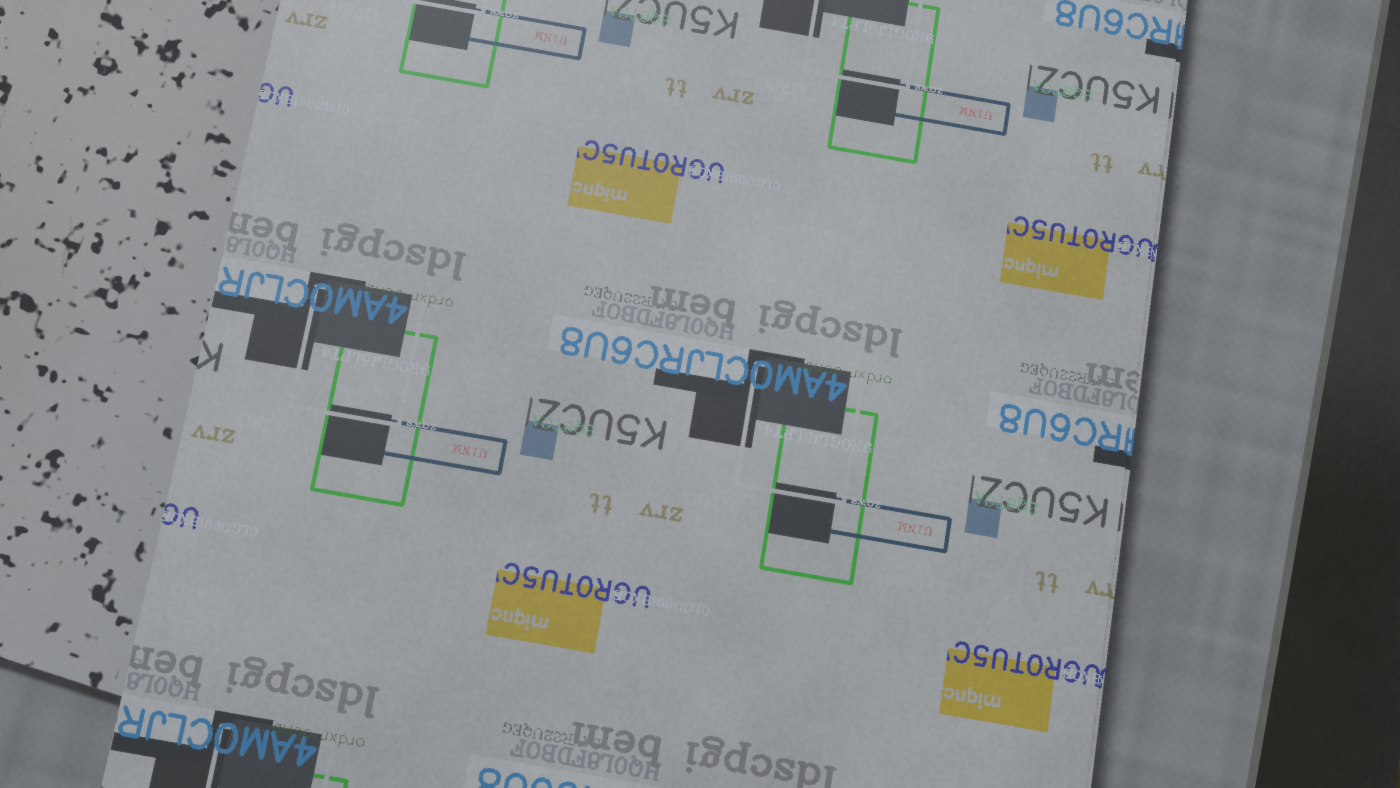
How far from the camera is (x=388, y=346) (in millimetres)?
412

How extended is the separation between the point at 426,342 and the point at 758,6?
0.082 m

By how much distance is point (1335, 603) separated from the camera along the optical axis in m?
1.252

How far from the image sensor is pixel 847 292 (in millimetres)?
419

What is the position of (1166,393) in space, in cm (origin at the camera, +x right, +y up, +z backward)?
(8.1, 0.0, -43.9)

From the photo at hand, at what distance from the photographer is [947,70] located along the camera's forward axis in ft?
1.413

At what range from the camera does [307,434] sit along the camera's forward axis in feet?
1.338

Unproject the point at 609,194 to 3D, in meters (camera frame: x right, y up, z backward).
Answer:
(-0.015, 0.033, -0.421)

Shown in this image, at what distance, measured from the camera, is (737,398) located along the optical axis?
414 mm

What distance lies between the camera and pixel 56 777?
0.411 m

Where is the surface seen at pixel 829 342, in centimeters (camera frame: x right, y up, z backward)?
(2.1, 0.8, -41.7)

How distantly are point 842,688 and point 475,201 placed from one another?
100mm

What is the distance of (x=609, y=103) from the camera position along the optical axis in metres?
0.426

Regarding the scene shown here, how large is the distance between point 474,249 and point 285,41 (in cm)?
4.9

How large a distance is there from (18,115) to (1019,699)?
19.7 centimetres

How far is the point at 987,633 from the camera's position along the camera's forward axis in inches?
15.98

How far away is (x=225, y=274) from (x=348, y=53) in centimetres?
4.3
